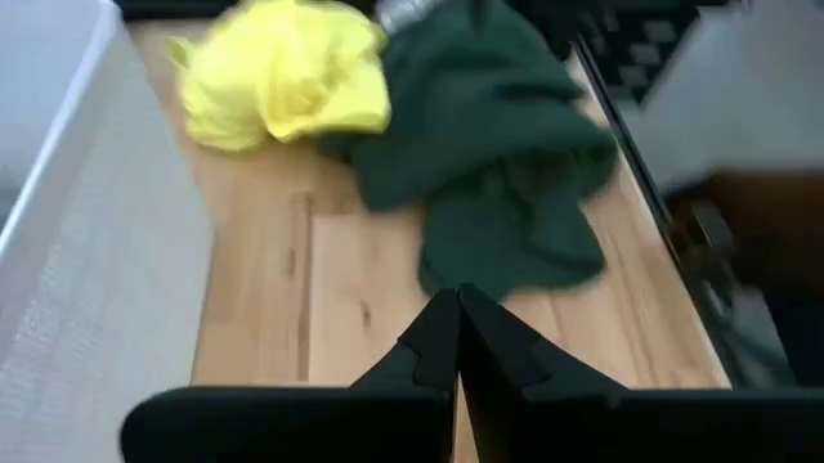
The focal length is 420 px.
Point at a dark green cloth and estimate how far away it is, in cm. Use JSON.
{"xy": [491, 149], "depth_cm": 39.2}
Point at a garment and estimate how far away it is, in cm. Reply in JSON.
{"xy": [281, 75], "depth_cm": 39.6}
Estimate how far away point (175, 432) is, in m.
0.034
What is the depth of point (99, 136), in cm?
22.2
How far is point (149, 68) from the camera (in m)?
0.531
